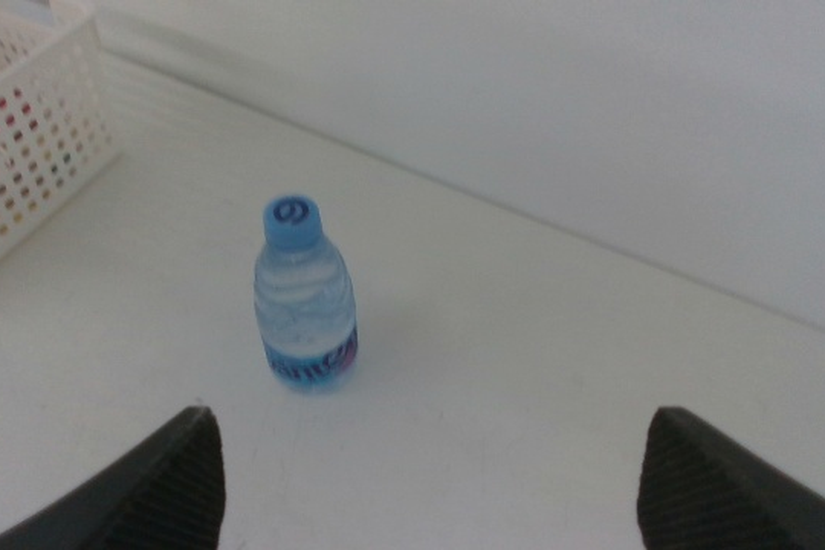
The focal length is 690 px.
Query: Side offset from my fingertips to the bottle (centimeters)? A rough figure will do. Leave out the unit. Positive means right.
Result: -6
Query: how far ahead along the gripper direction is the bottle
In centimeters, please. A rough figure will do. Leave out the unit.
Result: 28
